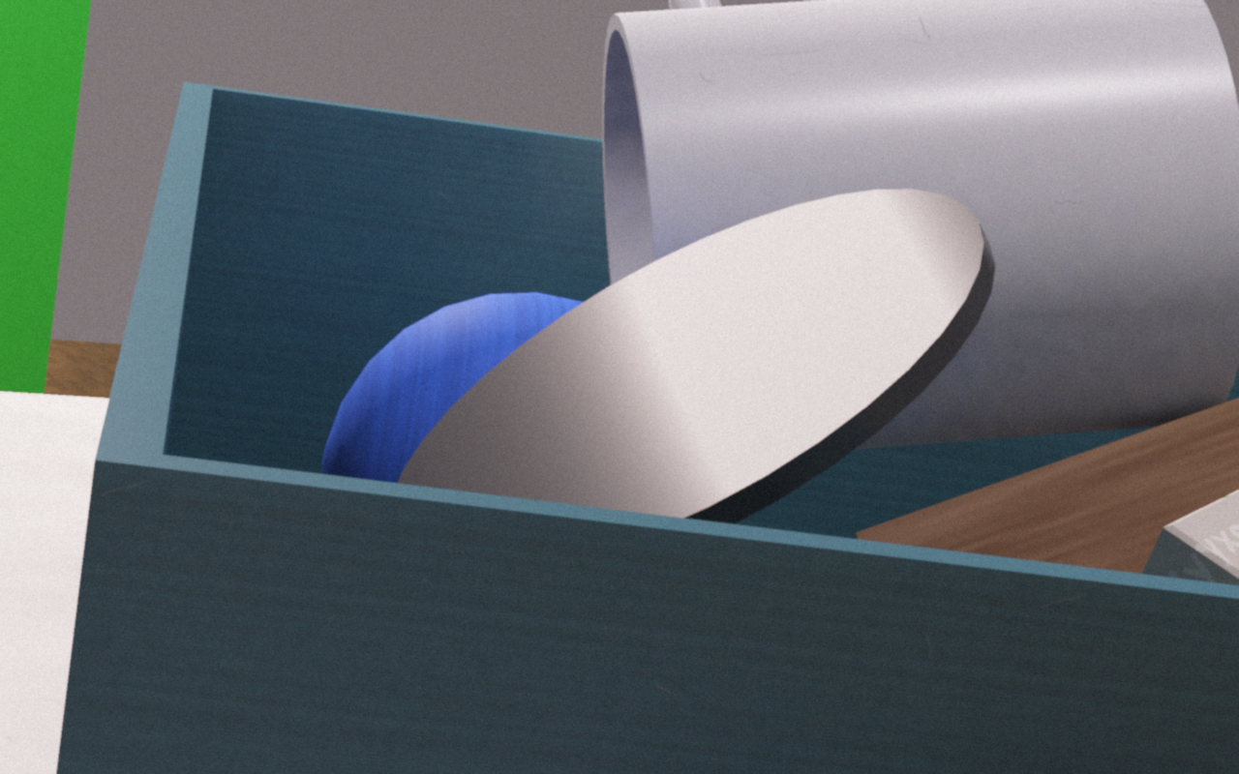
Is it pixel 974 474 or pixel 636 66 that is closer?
pixel 636 66

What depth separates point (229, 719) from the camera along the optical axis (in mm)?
321

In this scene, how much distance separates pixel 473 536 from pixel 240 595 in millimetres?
23

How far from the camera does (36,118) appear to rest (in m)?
2.653

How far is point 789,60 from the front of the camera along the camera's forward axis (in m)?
0.603

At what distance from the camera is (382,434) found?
1.711ft

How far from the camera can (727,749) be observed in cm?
32.7

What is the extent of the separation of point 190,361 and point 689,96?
0.533ft

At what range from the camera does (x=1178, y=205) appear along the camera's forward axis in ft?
1.963

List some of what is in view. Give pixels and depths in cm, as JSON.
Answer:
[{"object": "coaster", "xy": [726, 364], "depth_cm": 47.0}]

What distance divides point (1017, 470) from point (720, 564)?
419mm

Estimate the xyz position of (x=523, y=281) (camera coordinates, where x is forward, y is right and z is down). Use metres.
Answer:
(0.715, -0.021, -0.023)

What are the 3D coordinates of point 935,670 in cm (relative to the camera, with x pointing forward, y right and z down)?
(32.8, 3.2, 2.8)

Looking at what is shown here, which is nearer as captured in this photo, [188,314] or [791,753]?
[791,753]

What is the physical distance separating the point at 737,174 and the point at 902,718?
0.273m

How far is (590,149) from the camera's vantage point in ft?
2.335

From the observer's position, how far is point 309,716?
0.322 meters

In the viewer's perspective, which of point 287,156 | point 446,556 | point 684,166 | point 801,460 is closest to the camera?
point 446,556
